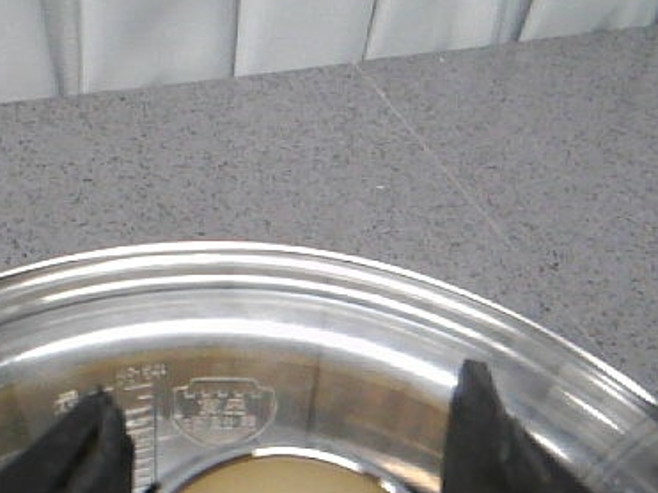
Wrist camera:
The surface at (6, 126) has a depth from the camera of 18.8 in.
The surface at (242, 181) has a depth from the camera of 18.5 in.
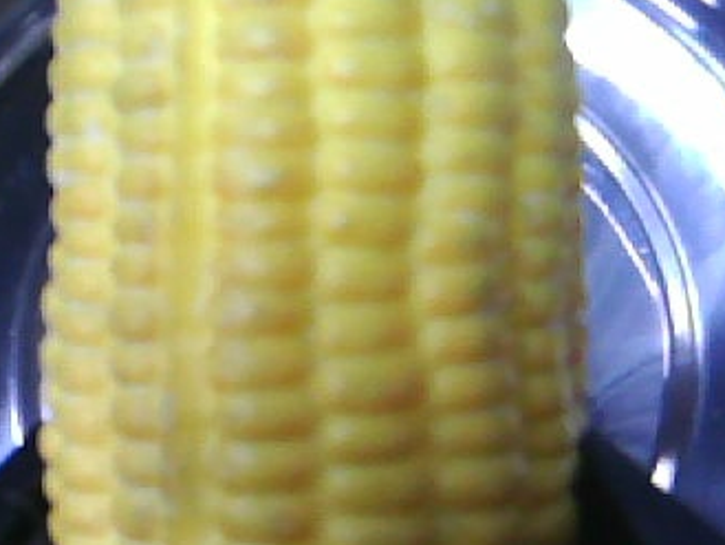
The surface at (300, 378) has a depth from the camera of 3.0 in.
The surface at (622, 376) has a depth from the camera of 7.9 in.
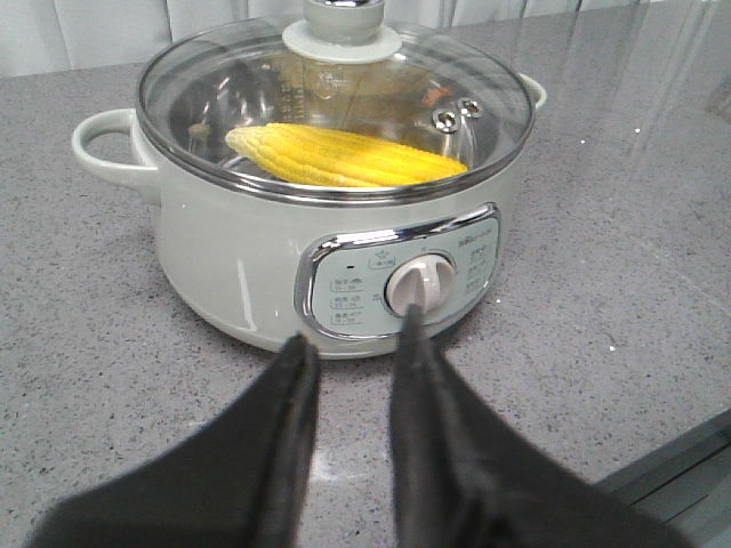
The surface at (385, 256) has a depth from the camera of 10.9 in.
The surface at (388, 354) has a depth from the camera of 14.3 in.
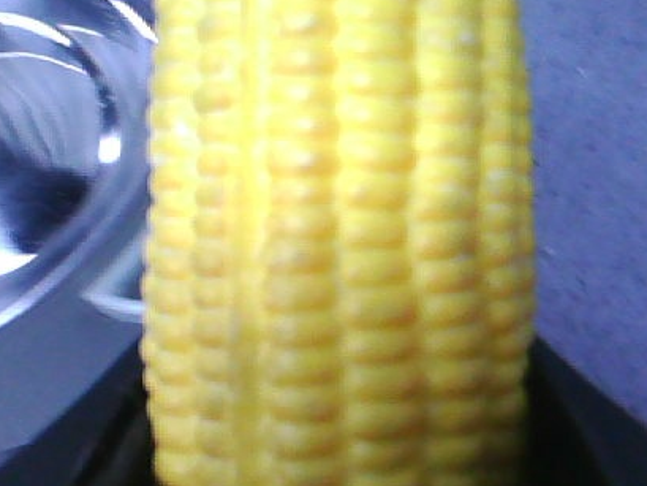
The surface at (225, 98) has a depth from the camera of 3.1 in.
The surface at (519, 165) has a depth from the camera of 3.5 in.
